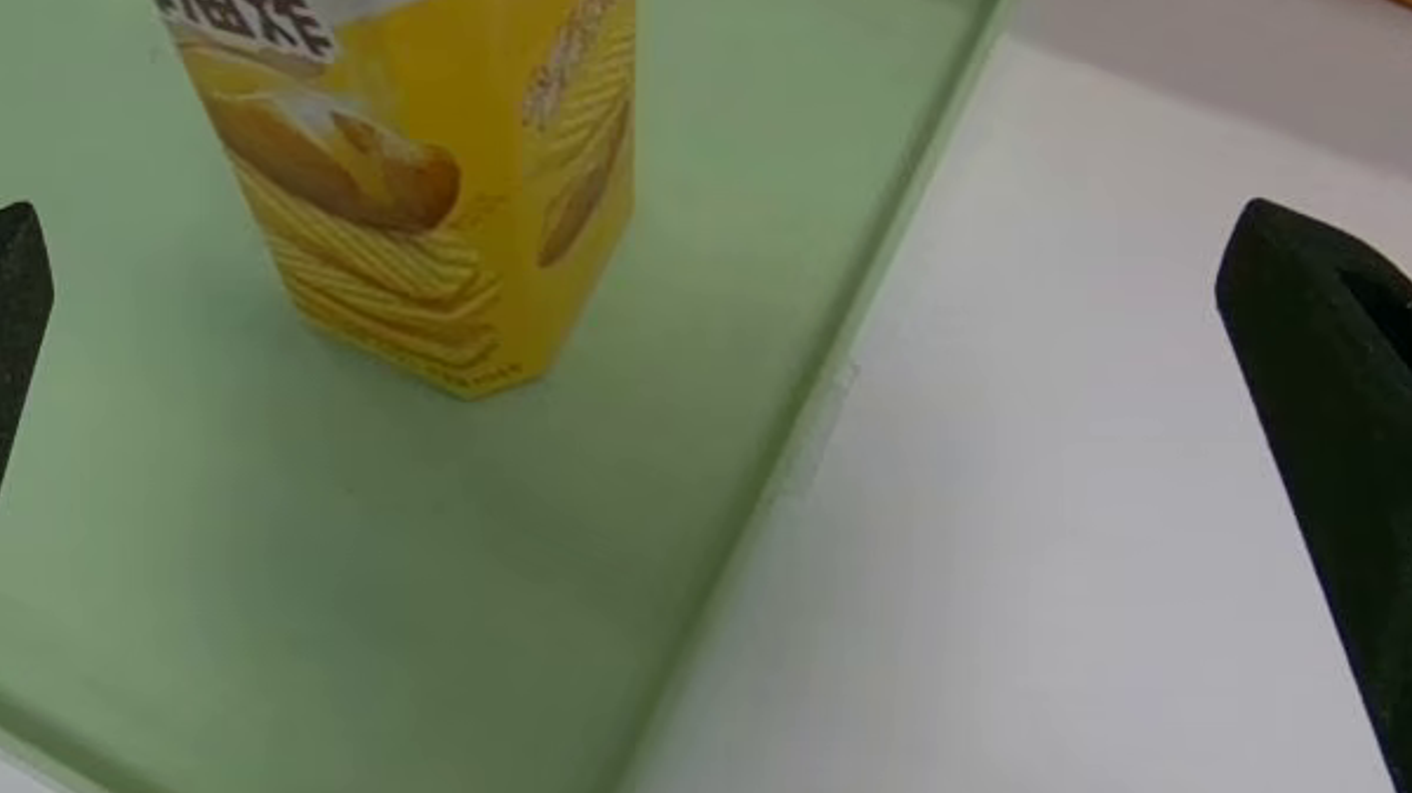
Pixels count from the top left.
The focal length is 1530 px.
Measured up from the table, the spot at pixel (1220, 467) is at 0.000 m.
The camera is 0.285 m above the table.
